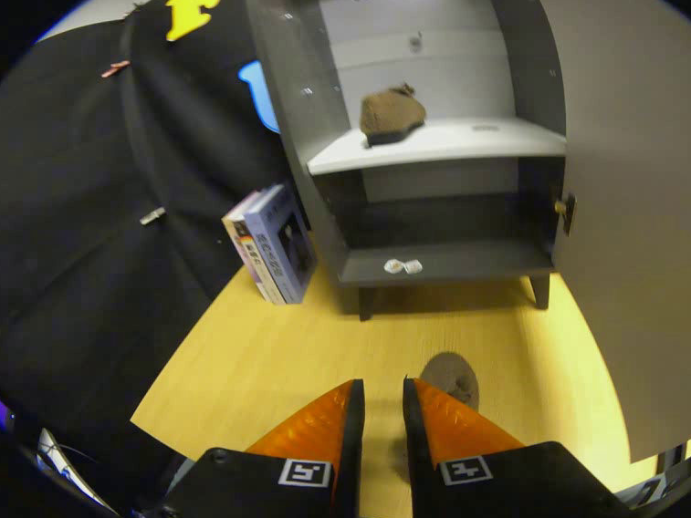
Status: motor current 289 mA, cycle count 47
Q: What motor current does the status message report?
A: The motor current is 289 mA.
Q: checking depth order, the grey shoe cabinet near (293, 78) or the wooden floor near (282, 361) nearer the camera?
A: The grey shoe cabinet is closer.
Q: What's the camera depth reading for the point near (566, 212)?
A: I'd estimate 30.5 cm.
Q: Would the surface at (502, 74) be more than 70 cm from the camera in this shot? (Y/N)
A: N.
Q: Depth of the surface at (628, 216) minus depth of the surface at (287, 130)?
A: Looks like -15.4 cm.
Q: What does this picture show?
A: A two-fingered gripper points toward an open grey cabinet on a light wooden surface, with books standing beside it and a black cloth behind.
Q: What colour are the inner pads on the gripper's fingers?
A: The pads are orange.
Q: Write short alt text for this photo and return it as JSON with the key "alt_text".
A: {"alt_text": "A robot gripper facing an open cabinet with a brown item on its shelf and books standing nearby"}
